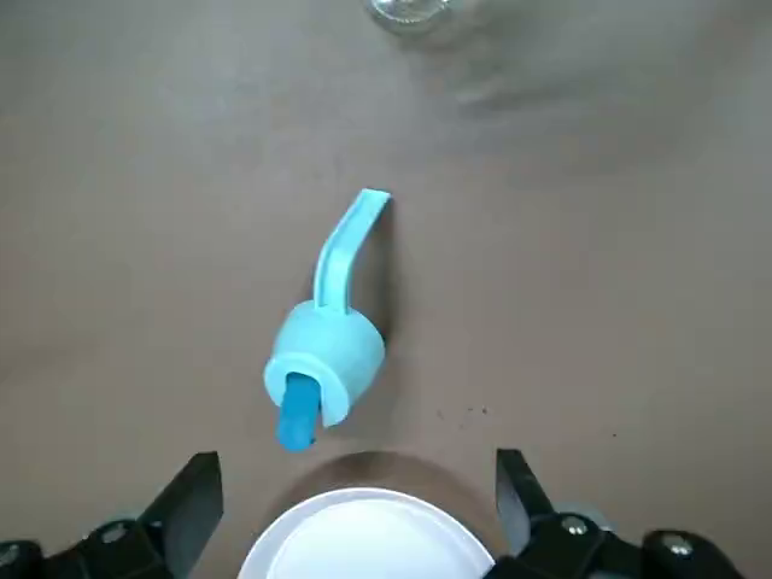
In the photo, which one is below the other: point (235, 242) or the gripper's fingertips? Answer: the gripper's fingertips
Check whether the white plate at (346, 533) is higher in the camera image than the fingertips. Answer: no
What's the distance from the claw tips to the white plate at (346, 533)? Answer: approximately 0.184 m
